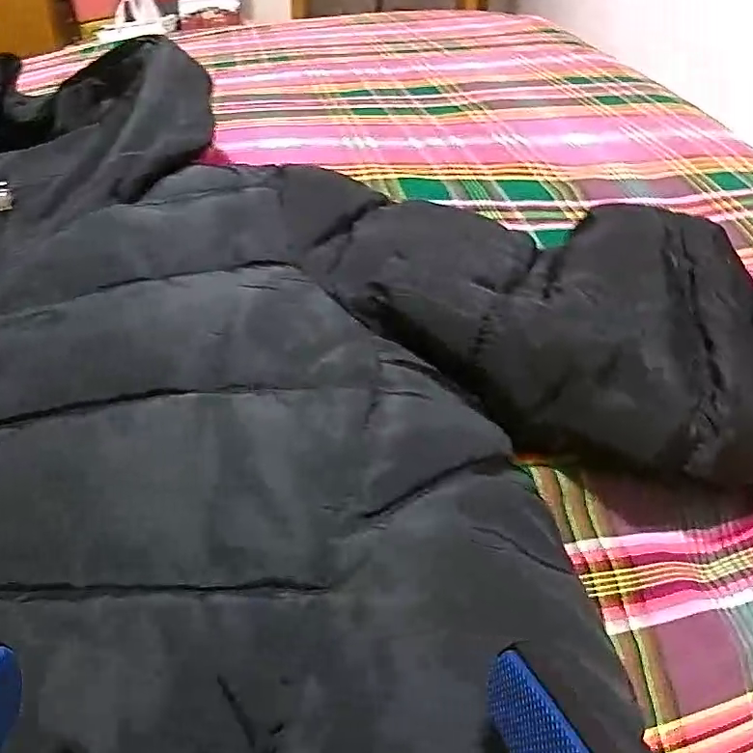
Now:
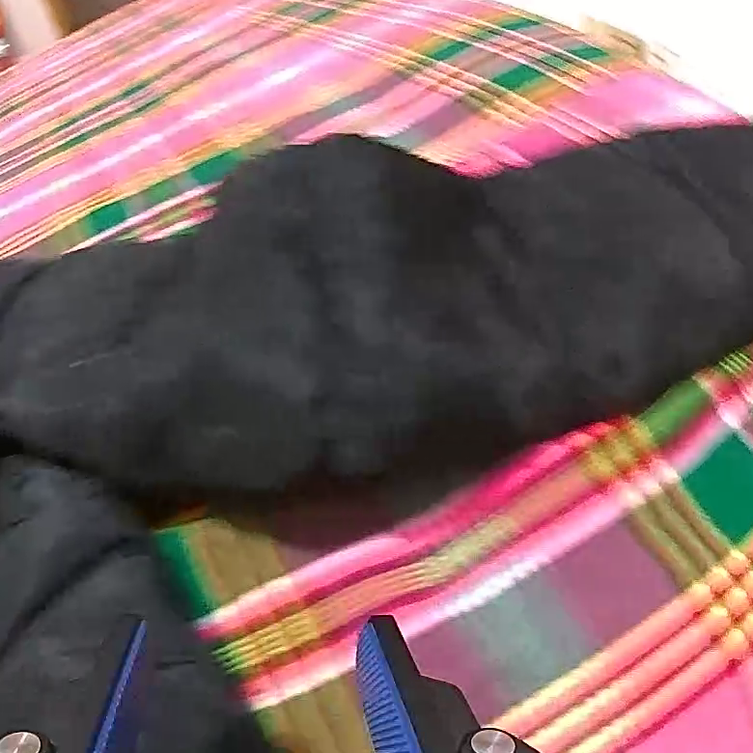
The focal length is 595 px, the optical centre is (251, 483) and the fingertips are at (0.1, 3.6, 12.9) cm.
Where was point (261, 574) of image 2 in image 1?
[597, 528]
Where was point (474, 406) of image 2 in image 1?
out of view
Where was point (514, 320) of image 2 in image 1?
out of view
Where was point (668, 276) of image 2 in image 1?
out of view
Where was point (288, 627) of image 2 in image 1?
[617, 578]
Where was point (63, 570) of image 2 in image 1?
[460, 454]
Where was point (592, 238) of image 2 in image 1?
out of view
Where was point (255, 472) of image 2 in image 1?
[633, 444]
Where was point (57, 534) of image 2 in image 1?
[450, 421]
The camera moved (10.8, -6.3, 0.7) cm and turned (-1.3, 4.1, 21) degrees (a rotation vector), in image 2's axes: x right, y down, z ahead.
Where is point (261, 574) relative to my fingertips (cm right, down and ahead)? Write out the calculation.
In image 1: (597, 528)
Lens distortion: too large to triangulate
Depth by eye ≈ 20.0 cm
Right of the camera = (x − centre x) × depth ÷ focal length = (261 − 251) × 20.0 ÷ 595 = 0.3 cm
Down from the camera = (y − centre y) × depth ÷ focal length = (574 − 483) × 20.0 ÷ 595 = 3.1 cm
Offset = (right, down, depth) − fingertips = (0.3, 3.1, 20.0) − (0.1, 3.6, 12.9) = (0.2, -0.5, 7.1) cm
Between the fingers? no
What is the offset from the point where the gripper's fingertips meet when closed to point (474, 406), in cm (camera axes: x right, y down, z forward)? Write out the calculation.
In image 1: out of view, so can't triangulate
Depth by eye ≈ 18.0 cm
Right of the camera ≈ 7.2 cm
Down from the camera ≈ -2.4 cm
Offset = (right, down, depth) − fingertips = (7.2, -2.4, 18.0) − (0.1, 3.6, 12.9) = (7.1, -6.0, 5.1) cm
Between the fingers? no
